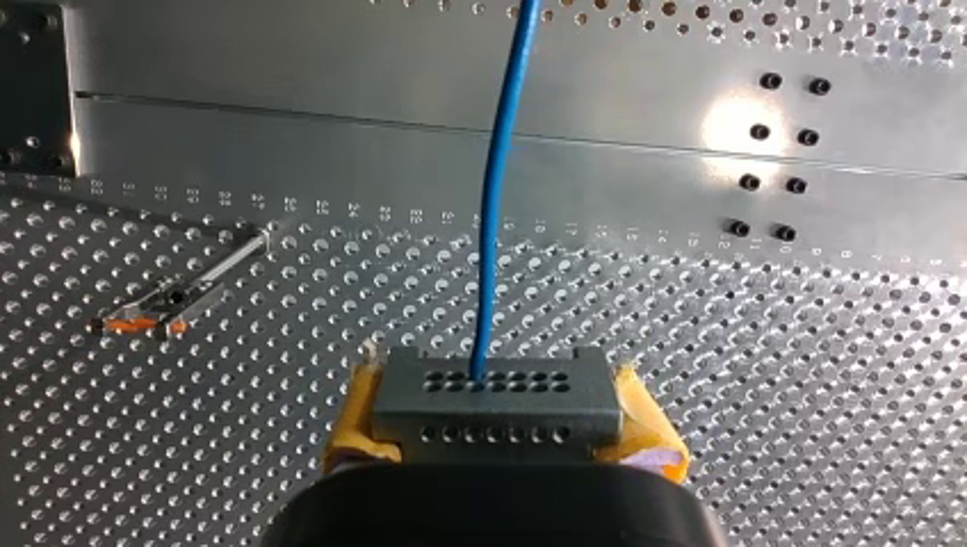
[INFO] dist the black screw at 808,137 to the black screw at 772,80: 0.04 m
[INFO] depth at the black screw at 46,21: 0.40 m
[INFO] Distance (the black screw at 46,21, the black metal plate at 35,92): 0.04 m
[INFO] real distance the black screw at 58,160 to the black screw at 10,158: 0.03 m
